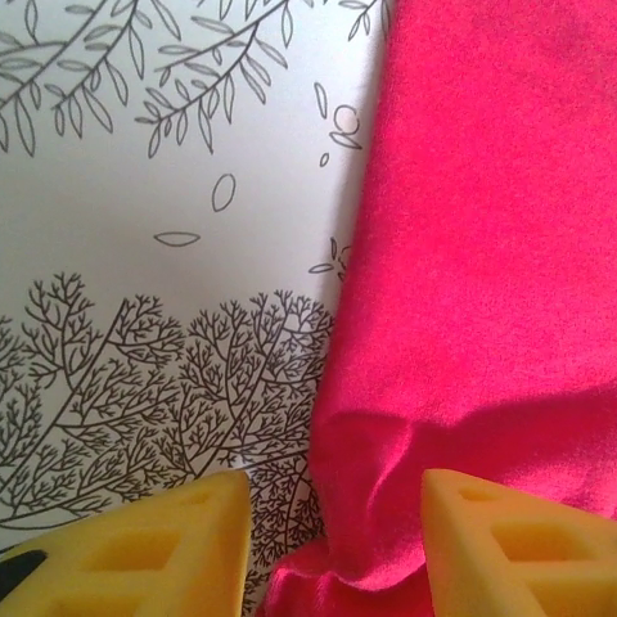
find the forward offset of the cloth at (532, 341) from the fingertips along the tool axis 0.039 meters
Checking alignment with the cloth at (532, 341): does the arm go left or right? right
